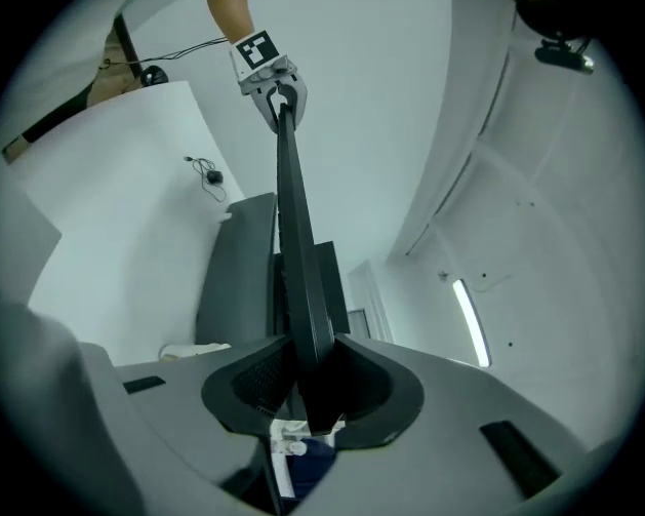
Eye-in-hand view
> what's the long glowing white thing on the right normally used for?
lighting up the room
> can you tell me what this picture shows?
a fisheye view from a gripper holding a long black object, with another gripper with a square black and white marker at its far end, in a room with white walls and a lit light.
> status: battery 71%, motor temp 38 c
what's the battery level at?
71%
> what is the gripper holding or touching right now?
a long, flat black object
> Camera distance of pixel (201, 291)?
The distance between the camera and pixel (201, 291) comes out to 0.442 meters.
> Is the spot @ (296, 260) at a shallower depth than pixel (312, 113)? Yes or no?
yes
